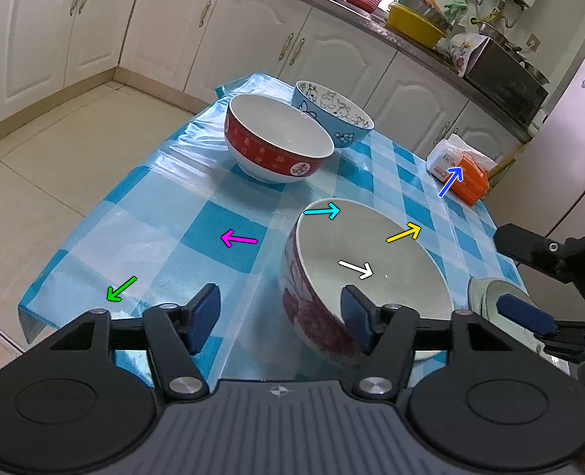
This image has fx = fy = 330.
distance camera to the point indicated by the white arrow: 22 centimeters
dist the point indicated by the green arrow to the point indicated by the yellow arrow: 35 centimeters
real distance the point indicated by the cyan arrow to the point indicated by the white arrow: 5 centimeters
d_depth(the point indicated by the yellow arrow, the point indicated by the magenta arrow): 16 centimeters
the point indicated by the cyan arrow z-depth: 22 centimeters
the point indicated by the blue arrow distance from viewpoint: 53 centimeters
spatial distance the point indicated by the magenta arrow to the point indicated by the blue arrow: 49 centimeters
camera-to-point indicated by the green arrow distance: 15 centimeters
